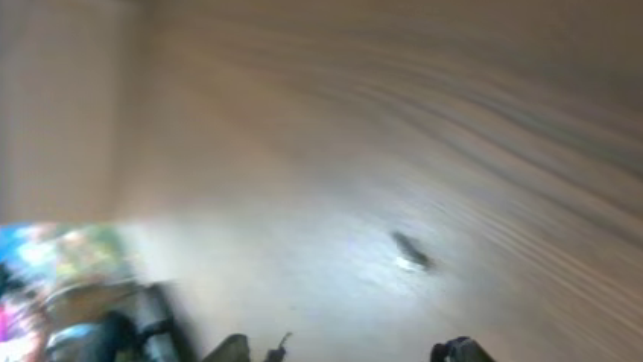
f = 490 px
Which one is deeper in the image, the spot at pixel (604, 96) or the spot at pixel (313, 355)? spot at pixel (313, 355)
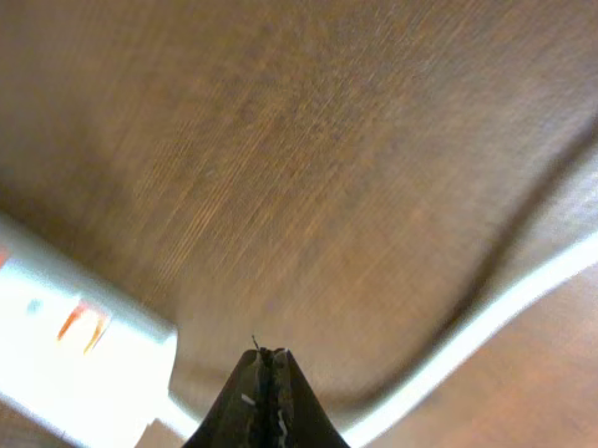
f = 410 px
Which one is deeper in the image, the spot at pixel (325, 331) or the spot at pixel (530, 66)? spot at pixel (325, 331)
